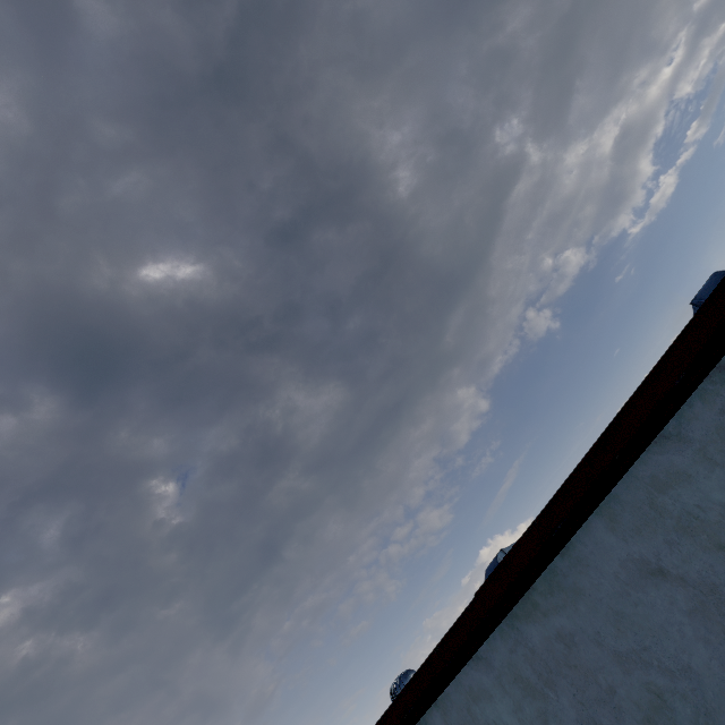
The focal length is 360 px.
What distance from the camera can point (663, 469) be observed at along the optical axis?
2.54 meters

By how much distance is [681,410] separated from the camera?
252 cm

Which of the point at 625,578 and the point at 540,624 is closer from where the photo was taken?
the point at 625,578

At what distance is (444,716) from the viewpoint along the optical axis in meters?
3.43

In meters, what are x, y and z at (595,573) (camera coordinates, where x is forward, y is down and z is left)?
(2.75, 1.60, -1.76)

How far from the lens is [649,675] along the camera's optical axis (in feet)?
8.10

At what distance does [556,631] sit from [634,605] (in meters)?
0.65

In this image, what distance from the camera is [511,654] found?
309 centimetres

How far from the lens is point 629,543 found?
2.63 meters

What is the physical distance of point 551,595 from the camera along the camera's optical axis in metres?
2.93

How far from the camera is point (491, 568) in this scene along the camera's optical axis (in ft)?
19.3

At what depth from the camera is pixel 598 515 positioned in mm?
2773

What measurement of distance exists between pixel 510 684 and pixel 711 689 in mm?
1407

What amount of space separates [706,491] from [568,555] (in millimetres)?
1057

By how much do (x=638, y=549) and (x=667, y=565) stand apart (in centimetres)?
17

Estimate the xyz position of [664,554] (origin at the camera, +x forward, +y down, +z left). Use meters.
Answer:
(2.49, 1.32, -2.07)

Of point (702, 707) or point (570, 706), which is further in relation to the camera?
point (570, 706)

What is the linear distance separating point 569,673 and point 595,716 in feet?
0.86

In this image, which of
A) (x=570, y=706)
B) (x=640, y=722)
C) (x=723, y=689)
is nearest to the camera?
(x=723, y=689)

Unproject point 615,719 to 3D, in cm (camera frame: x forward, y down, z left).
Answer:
(256, 253, -179)

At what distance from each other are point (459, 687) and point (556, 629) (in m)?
1.20

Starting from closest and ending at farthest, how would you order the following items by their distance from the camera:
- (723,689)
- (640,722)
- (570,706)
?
(723,689), (640,722), (570,706)
